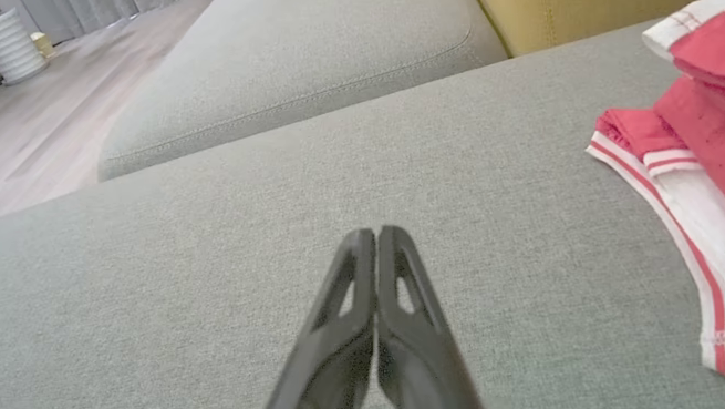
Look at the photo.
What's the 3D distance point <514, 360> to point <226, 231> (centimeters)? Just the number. 21.4
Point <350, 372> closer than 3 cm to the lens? No
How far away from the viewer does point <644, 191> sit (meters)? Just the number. 0.266
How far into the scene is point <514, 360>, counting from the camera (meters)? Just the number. 0.222
